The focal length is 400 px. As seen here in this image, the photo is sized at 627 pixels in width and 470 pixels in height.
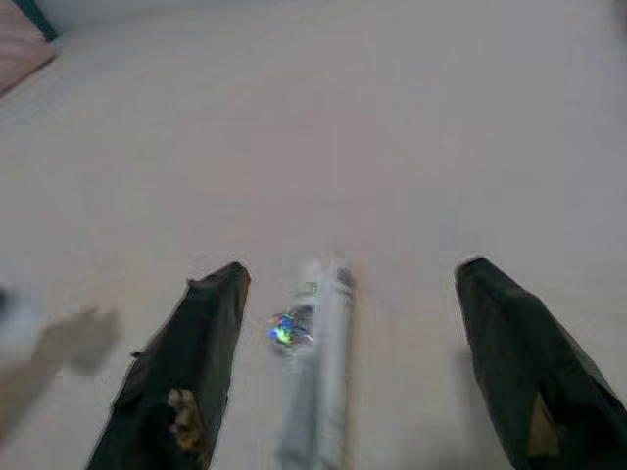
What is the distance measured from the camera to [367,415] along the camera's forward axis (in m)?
0.156

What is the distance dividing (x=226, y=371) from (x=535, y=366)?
5.9cm

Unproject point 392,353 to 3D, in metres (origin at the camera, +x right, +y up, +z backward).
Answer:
(0.034, -0.055, -0.172)

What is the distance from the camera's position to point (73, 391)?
21.3 centimetres

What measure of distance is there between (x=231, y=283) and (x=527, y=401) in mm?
63

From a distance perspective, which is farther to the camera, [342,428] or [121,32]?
[121,32]

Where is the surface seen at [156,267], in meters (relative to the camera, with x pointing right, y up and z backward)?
(-0.106, -0.027, -0.267)

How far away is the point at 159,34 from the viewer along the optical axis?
0.815 meters

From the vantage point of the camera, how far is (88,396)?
0.683ft

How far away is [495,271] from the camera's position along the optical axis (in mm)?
92

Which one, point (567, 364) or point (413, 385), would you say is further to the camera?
point (413, 385)

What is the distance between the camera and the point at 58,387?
219 mm

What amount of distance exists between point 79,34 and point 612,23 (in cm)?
112.8

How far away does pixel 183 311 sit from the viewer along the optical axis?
76mm

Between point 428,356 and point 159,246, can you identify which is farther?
point 159,246

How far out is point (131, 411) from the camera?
2.40 inches

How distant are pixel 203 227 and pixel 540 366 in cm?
25.0

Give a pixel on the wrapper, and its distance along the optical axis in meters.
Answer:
[319, 362], 0.175 meters
